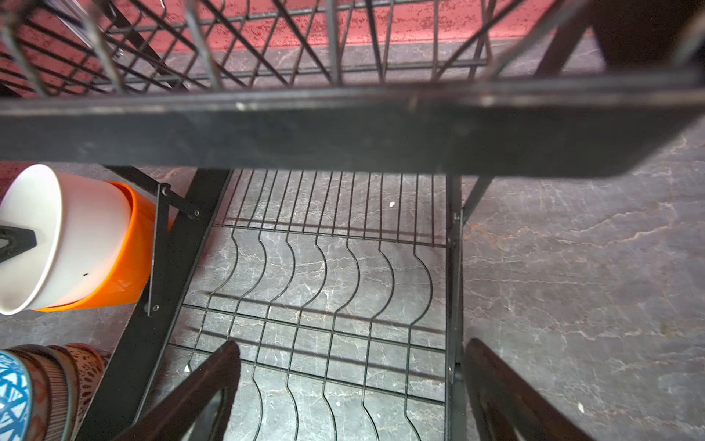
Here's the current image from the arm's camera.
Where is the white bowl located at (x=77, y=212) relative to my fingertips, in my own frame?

left 21.6 centimeters, then up 0.3 centimeters, then forward 11.2 centimeters

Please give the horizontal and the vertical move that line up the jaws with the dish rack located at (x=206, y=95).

left 2.5 centimeters, then up 8.6 centimeters

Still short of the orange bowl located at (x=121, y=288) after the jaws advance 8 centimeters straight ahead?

yes

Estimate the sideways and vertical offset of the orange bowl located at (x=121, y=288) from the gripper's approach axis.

left 21.5 centimeters, then down 7.3 centimeters

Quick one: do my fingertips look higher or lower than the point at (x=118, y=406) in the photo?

higher

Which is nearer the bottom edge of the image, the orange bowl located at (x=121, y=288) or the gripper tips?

the gripper tips

